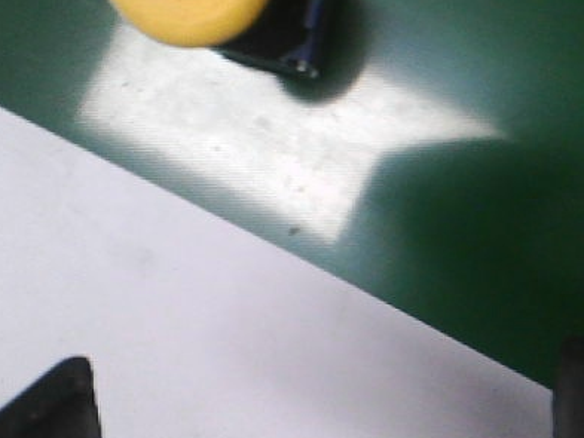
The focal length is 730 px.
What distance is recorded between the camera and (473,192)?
209 millimetres

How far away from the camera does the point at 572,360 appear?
106 mm

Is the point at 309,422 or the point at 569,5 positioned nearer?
the point at 569,5

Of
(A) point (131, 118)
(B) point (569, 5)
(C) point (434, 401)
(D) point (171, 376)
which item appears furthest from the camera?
(D) point (171, 376)

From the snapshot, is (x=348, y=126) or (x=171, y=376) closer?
(x=348, y=126)

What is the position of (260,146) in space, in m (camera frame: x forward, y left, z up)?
(0.222, 0.009, 0.022)

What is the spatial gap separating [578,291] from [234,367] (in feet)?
0.485

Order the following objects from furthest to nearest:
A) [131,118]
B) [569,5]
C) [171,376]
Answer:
[171,376]
[131,118]
[569,5]

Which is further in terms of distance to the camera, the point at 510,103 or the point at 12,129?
the point at 12,129

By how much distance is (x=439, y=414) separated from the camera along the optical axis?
11.19 inches

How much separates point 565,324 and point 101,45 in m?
0.162

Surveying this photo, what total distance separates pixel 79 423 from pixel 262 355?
0.646ft

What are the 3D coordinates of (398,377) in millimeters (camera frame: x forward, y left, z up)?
(287, -42, -62)

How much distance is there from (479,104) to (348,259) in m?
0.059

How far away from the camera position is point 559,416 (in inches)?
4.43

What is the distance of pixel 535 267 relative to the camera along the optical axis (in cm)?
20.7

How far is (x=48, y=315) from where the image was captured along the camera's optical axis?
317mm

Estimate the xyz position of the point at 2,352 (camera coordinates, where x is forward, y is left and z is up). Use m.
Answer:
(0.322, 0.124, -0.057)

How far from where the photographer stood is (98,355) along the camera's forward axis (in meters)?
0.313

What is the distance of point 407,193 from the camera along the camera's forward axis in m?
0.214

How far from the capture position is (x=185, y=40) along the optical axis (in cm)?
13.0

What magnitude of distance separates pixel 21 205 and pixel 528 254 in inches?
8.33

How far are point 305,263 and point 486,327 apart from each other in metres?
0.097
